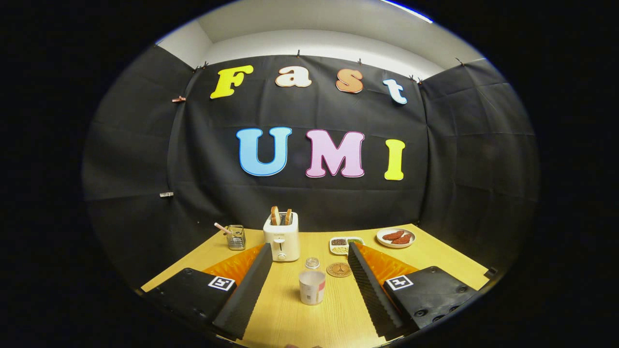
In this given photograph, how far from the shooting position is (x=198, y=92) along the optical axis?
694 millimetres

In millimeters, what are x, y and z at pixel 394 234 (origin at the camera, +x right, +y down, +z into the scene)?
(426, 322, 708)

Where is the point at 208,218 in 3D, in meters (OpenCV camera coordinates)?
(-0.629, 0.259, 0.775)

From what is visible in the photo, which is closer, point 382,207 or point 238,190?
point 238,190

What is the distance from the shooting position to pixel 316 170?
0.892 m

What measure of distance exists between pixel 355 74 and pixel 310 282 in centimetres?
142.4

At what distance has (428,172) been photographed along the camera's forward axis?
1052 mm

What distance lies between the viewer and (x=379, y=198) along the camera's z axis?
97.1 centimetres

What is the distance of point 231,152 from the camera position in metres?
0.798

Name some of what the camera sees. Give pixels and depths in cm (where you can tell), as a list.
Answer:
- white toaster [281, 236]: 49.2 cm
- glass jar [235, 237]
- small divided dish [344, 244]: 64.8 cm
- small clear cup [312, 263]
- wooden table [290, 314]
- round brown coaster [339, 269]: 46.9 cm

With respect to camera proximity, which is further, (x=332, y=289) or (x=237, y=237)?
(x=237, y=237)

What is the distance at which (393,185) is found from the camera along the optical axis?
3.245 feet

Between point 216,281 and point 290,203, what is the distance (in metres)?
0.824

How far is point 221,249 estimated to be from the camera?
54.1 centimetres

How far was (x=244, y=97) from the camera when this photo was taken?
2.583 ft

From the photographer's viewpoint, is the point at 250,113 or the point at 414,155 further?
the point at 414,155

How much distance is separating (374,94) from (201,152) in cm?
125.5

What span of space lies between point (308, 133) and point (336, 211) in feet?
1.821
